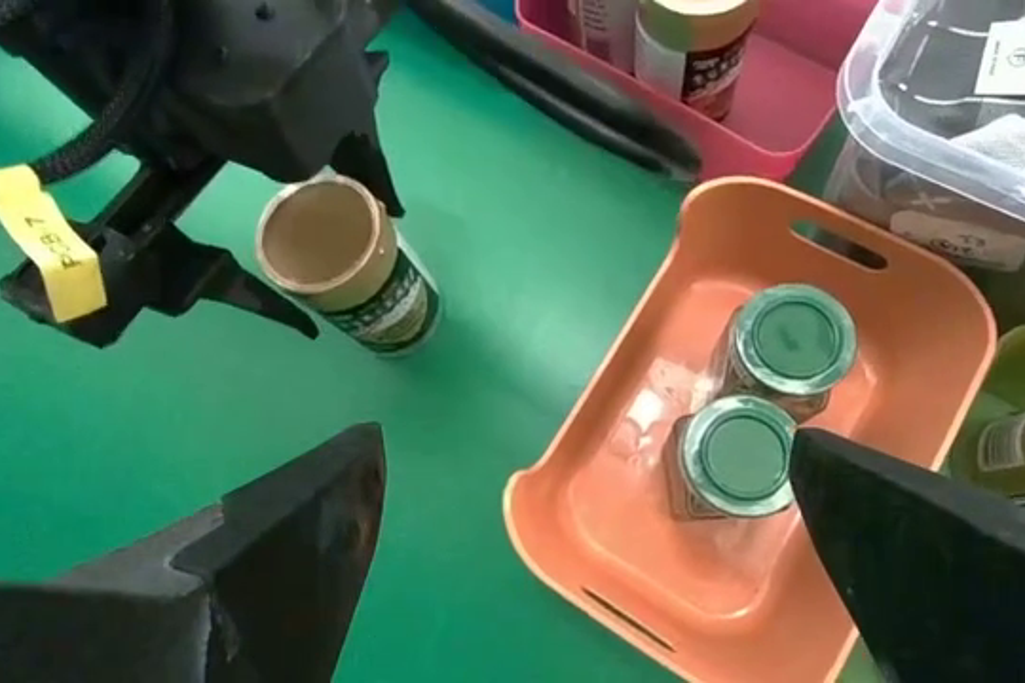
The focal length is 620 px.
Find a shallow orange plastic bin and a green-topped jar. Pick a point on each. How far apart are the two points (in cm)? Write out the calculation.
Shallow orange plastic bin: pixel (710, 590), depth ~ 30.7 cm
Green-topped jar: pixel (786, 348), depth ~ 23.3 cm
Offset across the image ~ 12.2 cm
Depth offset = 30.7 - 23.3 = 7.4 cm
Straight-line distance = sqrt(offset across the image**2 + depth offset**2) = sqrt(12.2**2 + 7.4**2) = 14.3 cm
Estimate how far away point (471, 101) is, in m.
0.42
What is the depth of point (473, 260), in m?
0.39
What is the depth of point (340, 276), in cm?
26.9
